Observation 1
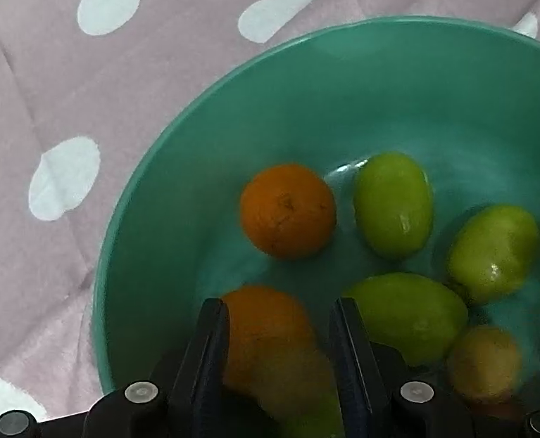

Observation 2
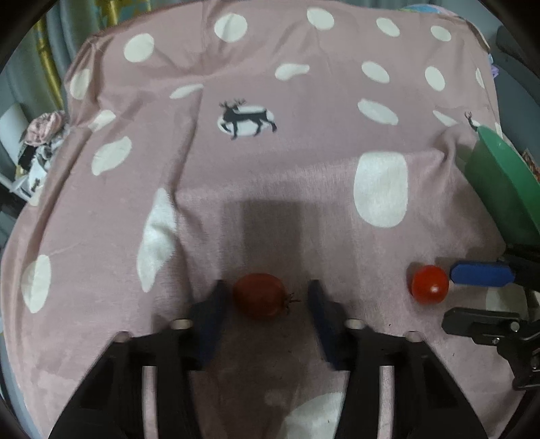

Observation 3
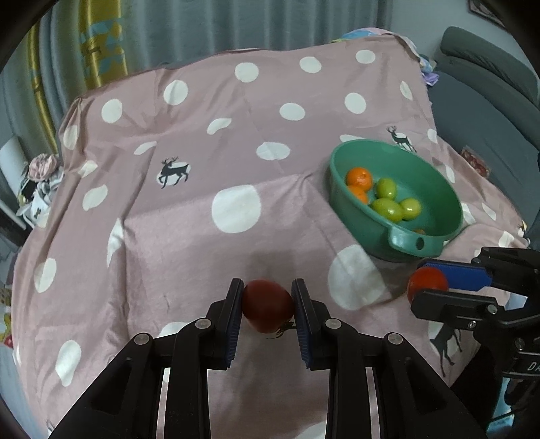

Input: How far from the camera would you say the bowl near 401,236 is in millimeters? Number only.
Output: 169
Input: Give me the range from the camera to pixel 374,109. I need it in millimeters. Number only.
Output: 483
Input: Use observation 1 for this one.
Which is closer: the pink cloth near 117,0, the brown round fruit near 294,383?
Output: brown round fruit
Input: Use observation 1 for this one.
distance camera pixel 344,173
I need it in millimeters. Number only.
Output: 211
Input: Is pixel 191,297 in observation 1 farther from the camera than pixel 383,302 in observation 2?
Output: yep
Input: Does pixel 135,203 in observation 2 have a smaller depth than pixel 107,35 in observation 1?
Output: yep
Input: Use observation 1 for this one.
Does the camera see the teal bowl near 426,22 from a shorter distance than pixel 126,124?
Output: yep
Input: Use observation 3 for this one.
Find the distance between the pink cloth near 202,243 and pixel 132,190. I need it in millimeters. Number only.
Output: 182
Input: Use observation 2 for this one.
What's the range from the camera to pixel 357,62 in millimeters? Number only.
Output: 312
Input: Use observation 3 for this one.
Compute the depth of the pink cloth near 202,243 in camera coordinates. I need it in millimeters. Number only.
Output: 257
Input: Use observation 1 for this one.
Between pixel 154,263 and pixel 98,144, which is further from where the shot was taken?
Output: pixel 98,144
